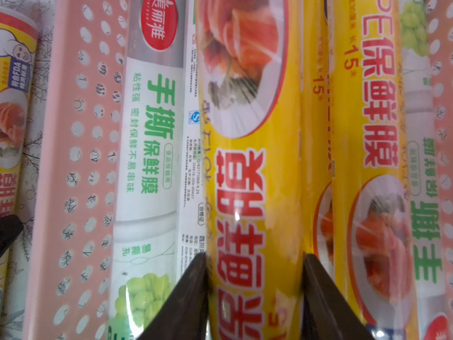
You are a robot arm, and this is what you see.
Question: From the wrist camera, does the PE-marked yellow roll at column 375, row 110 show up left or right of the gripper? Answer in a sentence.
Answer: For the PE-marked yellow roll at column 375, row 110, it's right.

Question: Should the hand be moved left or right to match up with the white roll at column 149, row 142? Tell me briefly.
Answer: Confirmed: left.

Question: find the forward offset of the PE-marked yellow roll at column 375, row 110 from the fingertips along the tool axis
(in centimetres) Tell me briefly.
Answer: Around 4.7 centimetres to go.

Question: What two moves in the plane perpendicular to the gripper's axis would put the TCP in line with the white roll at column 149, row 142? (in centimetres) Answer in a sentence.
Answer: Move 7.4 centimetres to the left and 2.3 centimetres up.

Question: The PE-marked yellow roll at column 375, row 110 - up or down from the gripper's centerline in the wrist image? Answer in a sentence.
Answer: Shift up.

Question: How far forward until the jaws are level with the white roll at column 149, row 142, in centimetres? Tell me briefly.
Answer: Approximately 7.4 centimetres.

